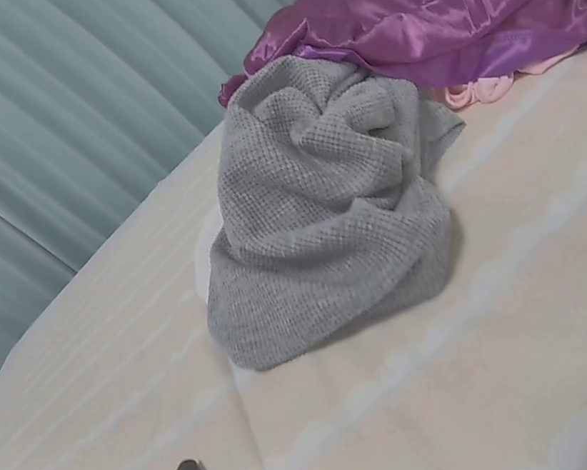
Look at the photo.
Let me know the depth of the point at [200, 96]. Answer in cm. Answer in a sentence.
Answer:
The point at [200, 96] has a depth from the camera of 134.7 cm.
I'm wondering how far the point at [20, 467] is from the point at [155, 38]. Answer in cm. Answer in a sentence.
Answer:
The vector from the point at [155, 38] to the point at [20, 467] has a length of 136.5 cm.
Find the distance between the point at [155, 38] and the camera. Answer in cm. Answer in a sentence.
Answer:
The camera is separated from the point at [155, 38] by 123.3 cm.
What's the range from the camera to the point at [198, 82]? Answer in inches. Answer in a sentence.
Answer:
In this image, the depth of the point at [198, 82] is roughly 52.4 in.
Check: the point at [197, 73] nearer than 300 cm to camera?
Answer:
yes
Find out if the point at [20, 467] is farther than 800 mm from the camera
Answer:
no
